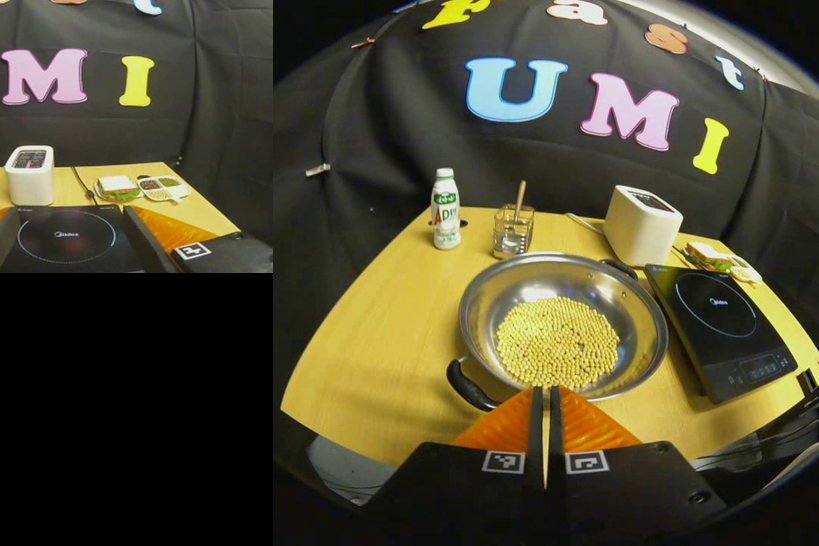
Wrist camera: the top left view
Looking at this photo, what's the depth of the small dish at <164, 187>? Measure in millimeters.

634

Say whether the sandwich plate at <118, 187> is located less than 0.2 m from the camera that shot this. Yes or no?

No

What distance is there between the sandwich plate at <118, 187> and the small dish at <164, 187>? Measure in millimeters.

169

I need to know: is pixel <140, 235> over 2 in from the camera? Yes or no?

Yes

